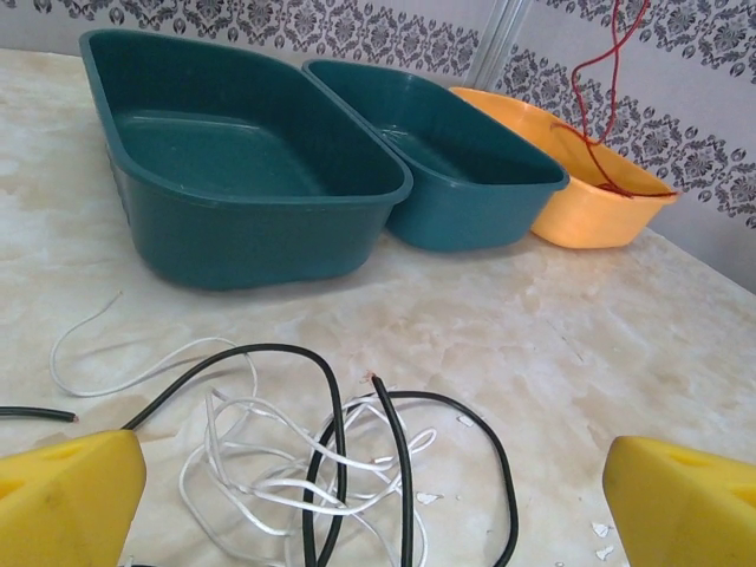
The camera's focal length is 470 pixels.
For the next grasp on the orange bin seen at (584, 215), shift left or shift right?

right

For the next grasp on the teal tray seen at (253, 183), shift left or shift right?

left

Ignoring left-right and up-down, how far ahead of the fingers along the gripper's pointing direction is the orange bin?

around 314 mm

Can you tell how far the teal tray seen at (253, 183) is from the camera?

around 344 mm

